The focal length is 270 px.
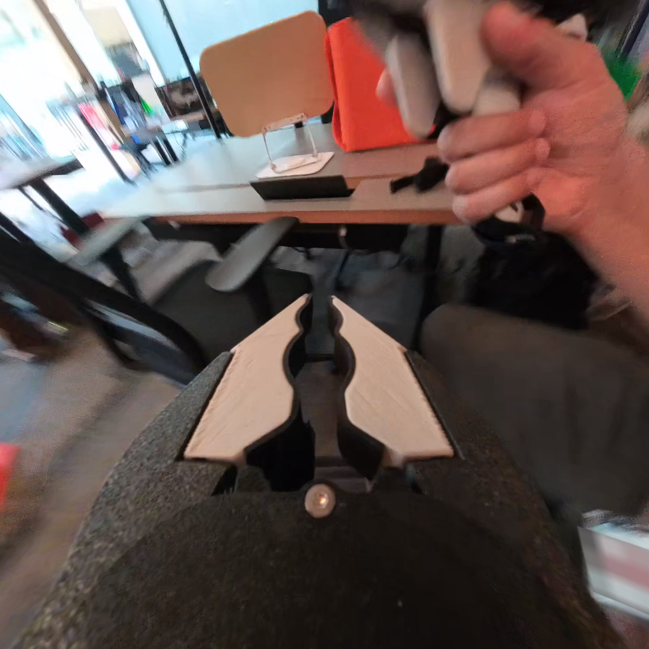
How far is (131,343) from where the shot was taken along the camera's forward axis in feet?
2.334

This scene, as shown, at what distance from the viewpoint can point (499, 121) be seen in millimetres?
161

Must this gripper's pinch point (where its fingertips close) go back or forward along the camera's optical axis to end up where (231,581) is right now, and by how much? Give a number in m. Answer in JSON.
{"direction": "back", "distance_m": 0.111}

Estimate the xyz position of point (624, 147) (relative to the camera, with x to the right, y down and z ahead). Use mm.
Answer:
(189, -112, 172)

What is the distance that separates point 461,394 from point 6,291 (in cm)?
275.9

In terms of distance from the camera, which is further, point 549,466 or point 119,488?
point 549,466

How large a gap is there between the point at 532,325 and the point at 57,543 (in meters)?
1.464

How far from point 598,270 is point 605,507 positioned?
266 millimetres

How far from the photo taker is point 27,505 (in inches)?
38.90

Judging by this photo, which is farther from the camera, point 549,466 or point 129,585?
point 549,466

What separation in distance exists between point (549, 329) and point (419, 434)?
489 millimetres

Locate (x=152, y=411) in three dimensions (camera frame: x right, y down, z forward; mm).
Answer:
(-737, 374, 1169)

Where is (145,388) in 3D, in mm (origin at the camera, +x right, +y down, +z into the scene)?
(-833, 299, 1265)

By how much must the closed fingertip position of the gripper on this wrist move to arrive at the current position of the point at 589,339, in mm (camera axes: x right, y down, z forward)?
(387, 37, 245)

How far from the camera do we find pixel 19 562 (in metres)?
0.863

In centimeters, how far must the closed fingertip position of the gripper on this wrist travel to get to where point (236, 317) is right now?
66.7

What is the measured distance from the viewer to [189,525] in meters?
0.048

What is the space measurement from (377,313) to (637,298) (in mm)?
1097

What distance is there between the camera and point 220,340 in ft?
2.370

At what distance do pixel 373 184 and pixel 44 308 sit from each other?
2.101m

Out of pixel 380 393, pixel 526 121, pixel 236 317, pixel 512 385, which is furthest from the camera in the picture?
pixel 236 317

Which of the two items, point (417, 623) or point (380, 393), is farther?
point (380, 393)

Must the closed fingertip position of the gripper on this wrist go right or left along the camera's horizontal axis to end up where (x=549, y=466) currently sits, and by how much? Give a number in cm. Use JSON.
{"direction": "right", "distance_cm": 27.3}

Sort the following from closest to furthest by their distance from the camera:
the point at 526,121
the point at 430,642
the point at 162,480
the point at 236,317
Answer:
the point at 430,642, the point at 162,480, the point at 526,121, the point at 236,317

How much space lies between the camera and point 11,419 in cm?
128.1

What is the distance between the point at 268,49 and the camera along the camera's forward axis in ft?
2.285

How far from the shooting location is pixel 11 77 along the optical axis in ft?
10.372
